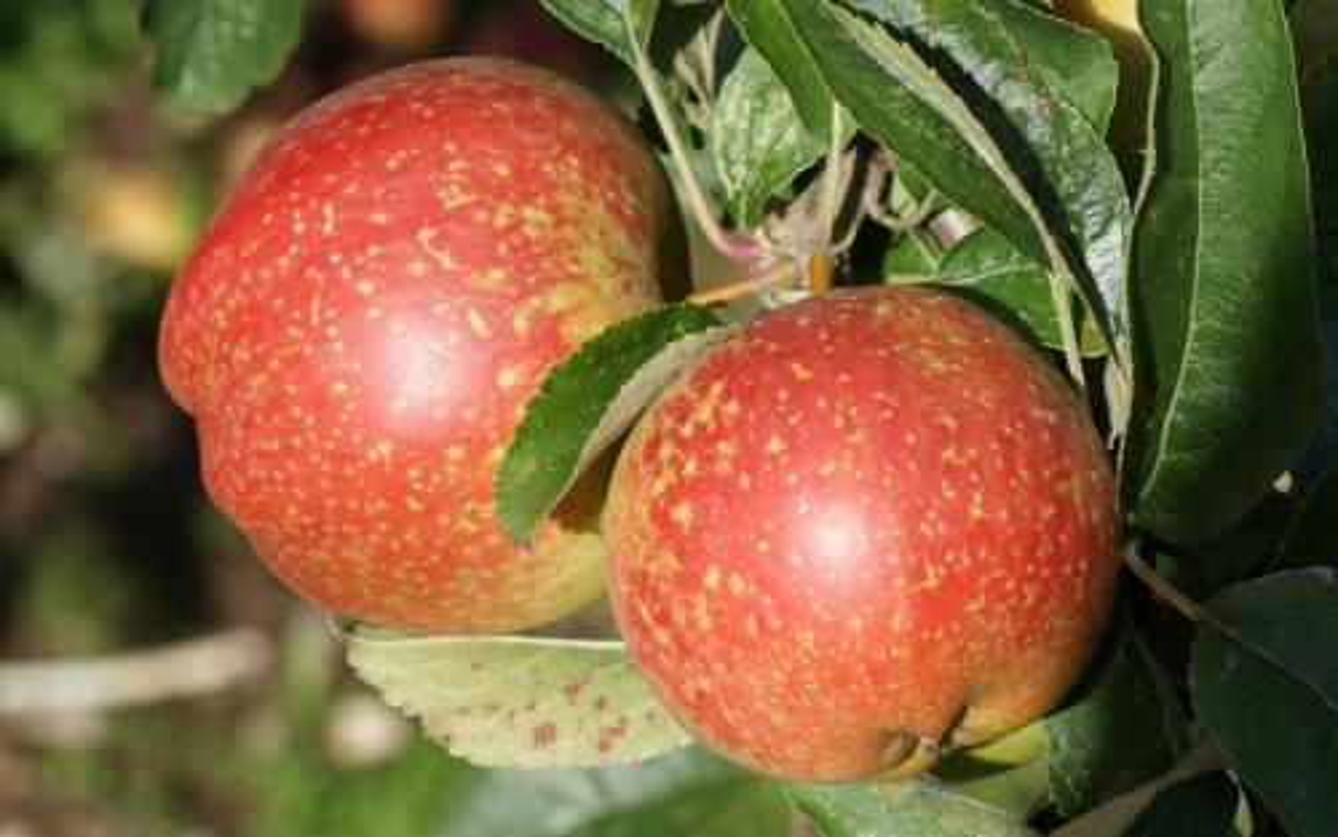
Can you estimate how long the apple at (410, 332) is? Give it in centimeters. 7.1
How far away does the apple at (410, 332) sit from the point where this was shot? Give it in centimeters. 37.5
